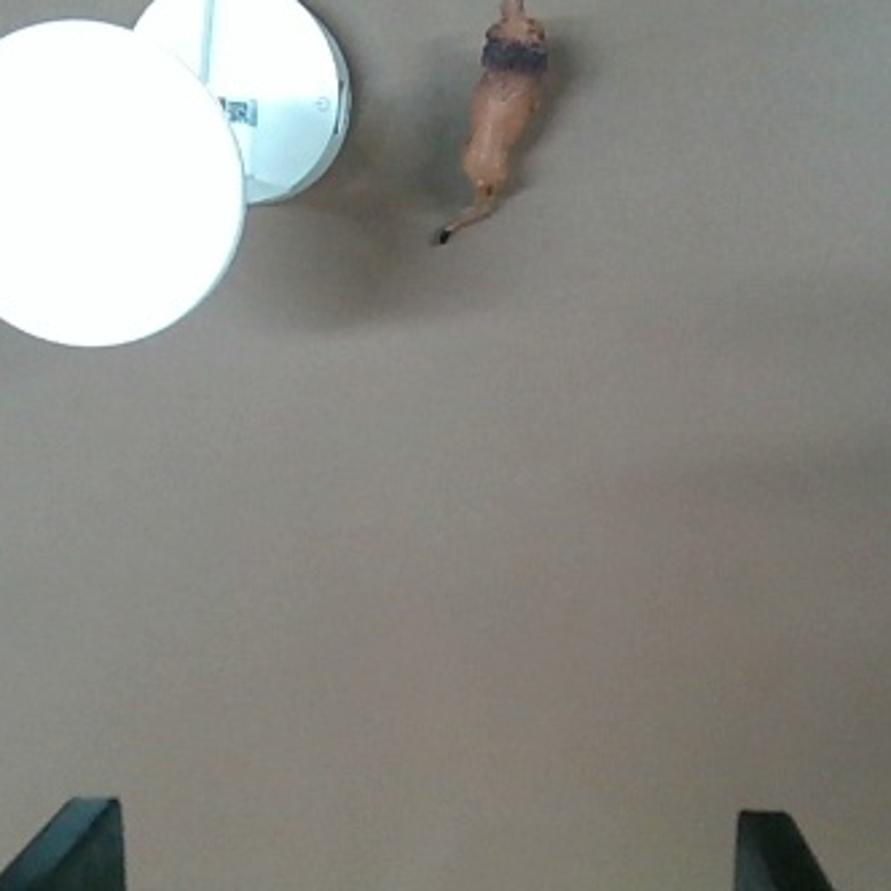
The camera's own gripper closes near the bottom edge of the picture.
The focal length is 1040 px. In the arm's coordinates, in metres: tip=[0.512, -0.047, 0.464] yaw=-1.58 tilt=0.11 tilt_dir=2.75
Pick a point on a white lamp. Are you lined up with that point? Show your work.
White lamp: pixel (97, 151)
Going straight down, the gripper lands at: (512, 433)
Offset right in the picture ≈ -0.143 m
Offset up in the picture ≈ 0.140 m
Picture right, in the arm's axes = (cos(yaw), sin(yaw)) = (cos(-1.58), sin(-1.58)) = (-0.009, -1.000)
Picture up, in the arm's axes = (-sin(yaw), cos(yaw)) = (1.000, -0.009)
Move = offset right × picture right + offset up × picture up = -0.143 × (-0.009, -1.000) + 0.140 × (1.000, -0.009) = (0.141, 0.142) m
Goal = tip + move = (0.512, -0.047) + (0.141, 0.142) = (0.653, 0.095) m
Distance to move = √(0.141² + 0.142²) = 0.200 m
Lined up (within 0.02 m)? 0.200 ≥ 0.02, so no
